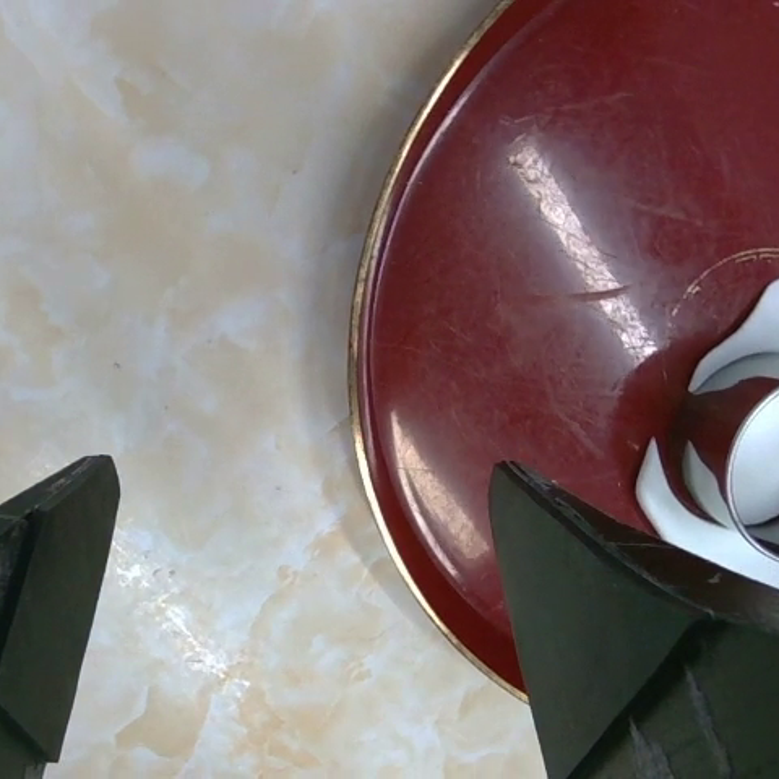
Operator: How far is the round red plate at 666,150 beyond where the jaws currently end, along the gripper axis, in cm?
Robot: Looks like 13.3 centimeters.
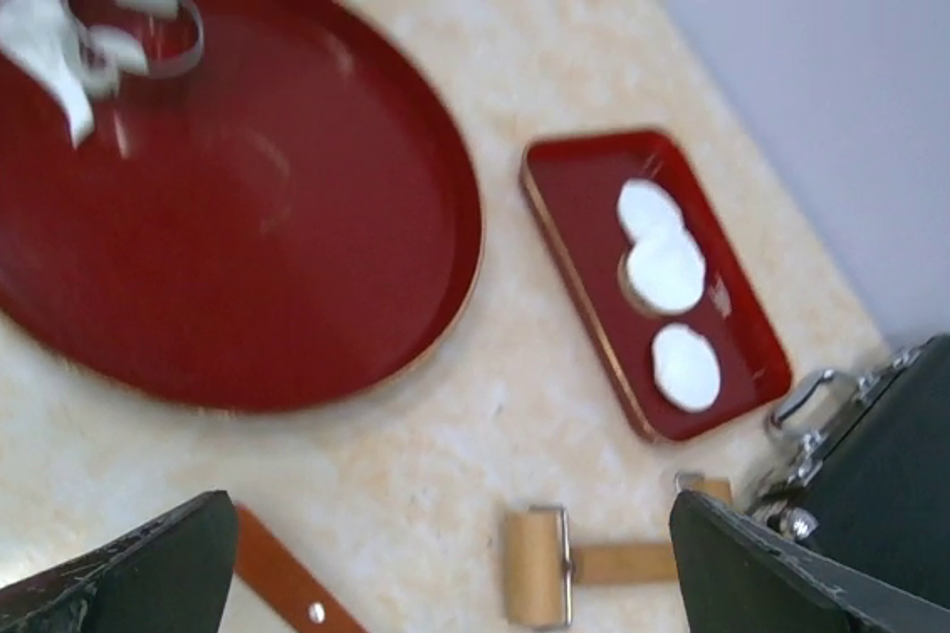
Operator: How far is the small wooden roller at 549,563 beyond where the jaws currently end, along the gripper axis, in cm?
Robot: Looks like 11.1 centimeters.
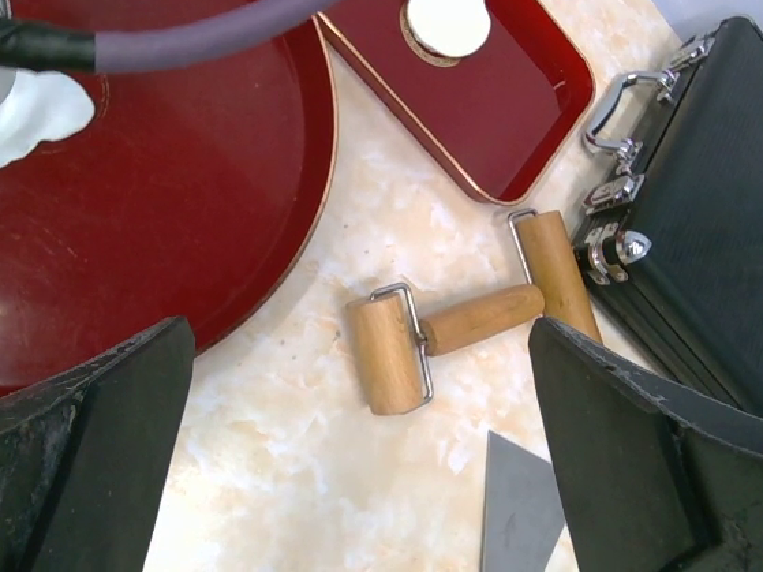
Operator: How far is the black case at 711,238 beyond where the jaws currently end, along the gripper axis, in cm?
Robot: Looks like 18.6 centimeters.
